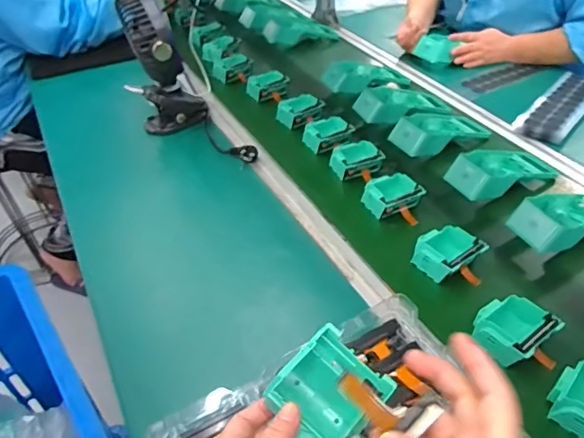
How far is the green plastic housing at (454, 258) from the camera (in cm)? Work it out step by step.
Edges: (413, 249), (488, 249)
Real span ≈ 10.3 cm
Span in the image = 488 − 413 = 75 px
Focal length ≈ 490 px
Distance = focal length × real span ÷ span in the image = 490 × 10.3 ÷ 75 = 67.3 cm
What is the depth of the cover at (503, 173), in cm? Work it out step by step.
Edges: (443, 178), (557, 173)
Real span ≈ 19.1 cm
Span in the image = √((557 − 443)² + (178 − 173)²) = 114 px
Distance = focal length × real span ÷ span in the image = 490 × 19.1 ÷ 114 = 82.1 cm
